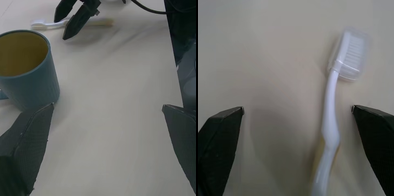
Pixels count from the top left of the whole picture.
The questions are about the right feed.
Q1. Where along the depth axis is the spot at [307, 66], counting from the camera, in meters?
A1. The camera is 0.115 m from the spot at [307, 66].

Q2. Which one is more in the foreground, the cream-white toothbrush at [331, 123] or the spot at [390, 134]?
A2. Looks like the spot at [390, 134].

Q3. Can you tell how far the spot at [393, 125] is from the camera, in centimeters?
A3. Estimated at 6.8 cm.

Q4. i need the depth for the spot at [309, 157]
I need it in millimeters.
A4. It's 95 mm away.

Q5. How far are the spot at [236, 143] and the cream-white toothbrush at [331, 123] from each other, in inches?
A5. I get 2.1 in.

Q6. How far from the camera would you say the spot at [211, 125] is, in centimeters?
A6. Depth: 6.6 cm.

